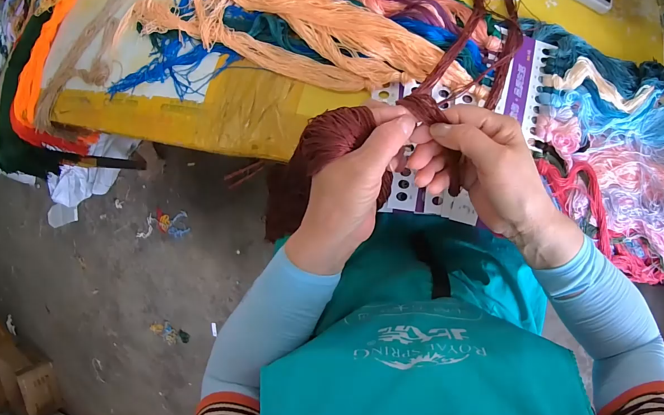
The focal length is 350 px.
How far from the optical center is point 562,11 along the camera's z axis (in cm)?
35.7

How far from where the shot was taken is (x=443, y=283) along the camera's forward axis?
416 millimetres

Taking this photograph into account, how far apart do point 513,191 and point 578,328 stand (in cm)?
17.4

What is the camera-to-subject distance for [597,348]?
0.250 meters

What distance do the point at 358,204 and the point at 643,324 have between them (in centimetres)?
31.3

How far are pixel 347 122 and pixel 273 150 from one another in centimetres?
16.9

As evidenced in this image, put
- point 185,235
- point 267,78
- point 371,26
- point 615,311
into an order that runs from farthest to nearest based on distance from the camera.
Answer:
point 185,235, point 267,78, point 371,26, point 615,311

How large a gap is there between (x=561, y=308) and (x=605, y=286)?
0.167ft

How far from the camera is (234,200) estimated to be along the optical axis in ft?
3.609

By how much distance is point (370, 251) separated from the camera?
549 mm

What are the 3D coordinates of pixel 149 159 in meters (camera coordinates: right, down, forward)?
(-0.651, -0.164, 1.093)

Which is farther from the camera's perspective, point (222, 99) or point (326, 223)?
point (222, 99)

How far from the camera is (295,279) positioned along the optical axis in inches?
11.40

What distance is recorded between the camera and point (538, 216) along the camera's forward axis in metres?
0.231

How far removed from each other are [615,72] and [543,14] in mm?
132

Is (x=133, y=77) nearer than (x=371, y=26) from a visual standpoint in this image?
No

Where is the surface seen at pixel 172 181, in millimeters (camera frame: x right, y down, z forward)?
(-574, -90, 1137)

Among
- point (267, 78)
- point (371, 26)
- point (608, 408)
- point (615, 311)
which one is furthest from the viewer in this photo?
point (267, 78)

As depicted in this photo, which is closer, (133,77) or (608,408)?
(608,408)

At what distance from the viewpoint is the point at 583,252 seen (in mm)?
236

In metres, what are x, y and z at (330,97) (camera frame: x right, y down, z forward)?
(-0.004, -0.130, 0.397)

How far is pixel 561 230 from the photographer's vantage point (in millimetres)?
233

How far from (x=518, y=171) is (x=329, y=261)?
0.537 ft
